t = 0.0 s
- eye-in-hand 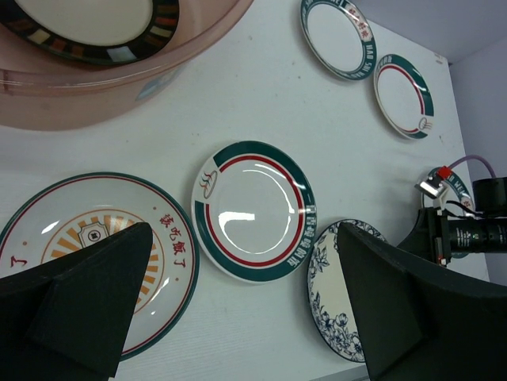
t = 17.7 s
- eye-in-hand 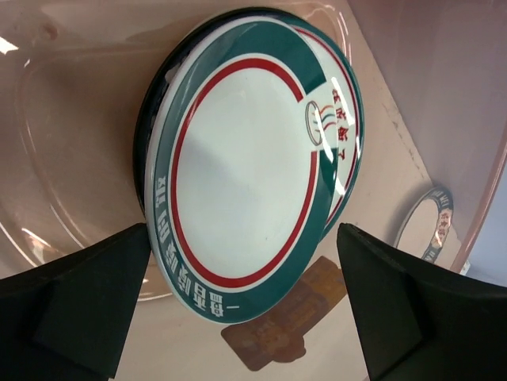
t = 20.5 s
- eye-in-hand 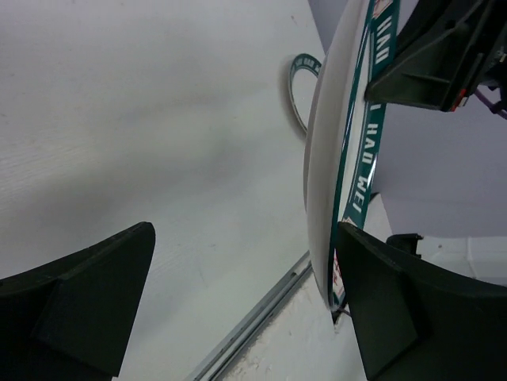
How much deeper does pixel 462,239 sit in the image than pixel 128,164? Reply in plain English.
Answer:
Measured from the camera, pixel 462,239 sits behind pixel 128,164 by 14.5 centimetres.
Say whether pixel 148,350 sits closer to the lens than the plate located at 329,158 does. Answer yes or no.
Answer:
no
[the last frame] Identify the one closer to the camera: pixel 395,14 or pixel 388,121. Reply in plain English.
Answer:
Between pixel 388,121 and pixel 395,14, the nearer to the camera turns out to be pixel 395,14.
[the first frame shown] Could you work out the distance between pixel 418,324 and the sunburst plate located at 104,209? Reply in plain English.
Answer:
Measured in 3D, the distance from pixel 418,324 to the sunburst plate located at 104,209 is 34.7 centimetres.
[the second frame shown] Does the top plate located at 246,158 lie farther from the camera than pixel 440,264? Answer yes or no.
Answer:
no
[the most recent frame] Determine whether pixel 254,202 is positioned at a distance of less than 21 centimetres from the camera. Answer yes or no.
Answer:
no
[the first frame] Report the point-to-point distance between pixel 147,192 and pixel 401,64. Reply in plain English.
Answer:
Pixel 147,192 and pixel 401,64 are 63.7 centimetres apart.
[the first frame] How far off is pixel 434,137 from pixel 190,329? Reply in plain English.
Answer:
distance from pixel 190,329 to pixel 434,137 is roughly 68.2 centimetres
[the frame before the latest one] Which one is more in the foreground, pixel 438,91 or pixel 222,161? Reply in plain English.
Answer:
Pixel 438,91 and pixel 222,161 differ in depth, and the closer of them is pixel 222,161.
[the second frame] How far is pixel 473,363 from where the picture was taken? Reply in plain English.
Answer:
From the lens, pixel 473,363 is about 6.2 centimetres away.
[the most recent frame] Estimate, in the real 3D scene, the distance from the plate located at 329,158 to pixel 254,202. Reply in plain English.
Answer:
Measured in 3D, the distance from the plate located at 329,158 to pixel 254,202 is 34.8 centimetres.
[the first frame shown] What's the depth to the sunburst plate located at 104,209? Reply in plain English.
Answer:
The sunburst plate located at 104,209 has a depth from the camera of 35.0 centimetres.
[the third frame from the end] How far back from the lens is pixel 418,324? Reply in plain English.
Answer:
From where the picture was taken, pixel 418,324 is about 7.6 centimetres away.
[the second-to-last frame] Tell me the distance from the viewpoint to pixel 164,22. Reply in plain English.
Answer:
Seen from the camera, pixel 164,22 lies at a depth of 21.7 centimetres.
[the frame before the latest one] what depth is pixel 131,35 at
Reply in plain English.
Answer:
Pixel 131,35 sits 20.8 centimetres from the camera.
